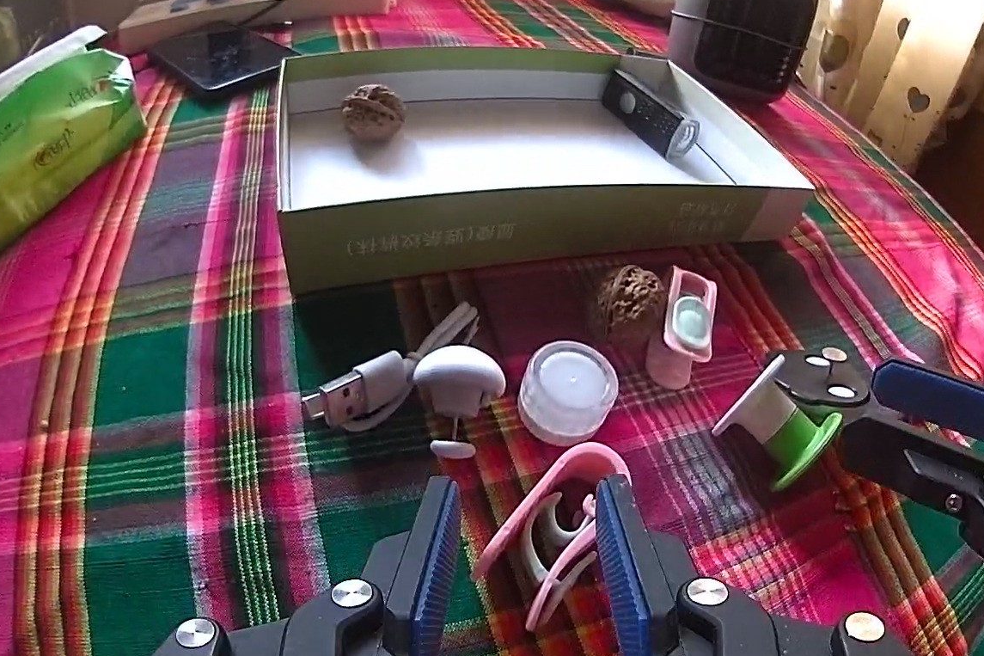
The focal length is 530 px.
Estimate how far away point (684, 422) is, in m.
0.17
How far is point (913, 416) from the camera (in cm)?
14.9
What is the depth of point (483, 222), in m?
0.18
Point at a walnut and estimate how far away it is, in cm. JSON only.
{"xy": [373, 113], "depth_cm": 22.2}
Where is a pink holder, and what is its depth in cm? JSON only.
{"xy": [687, 323], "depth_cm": 16.9}
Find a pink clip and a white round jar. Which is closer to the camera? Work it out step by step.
Pink clip: at (558, 538), depth ≈ 12.7 cm
White round jar: at (568, 392), depth ≈ 15.0 cm
Compare the depths: 12.7 < 15.0
Closer: pink clip
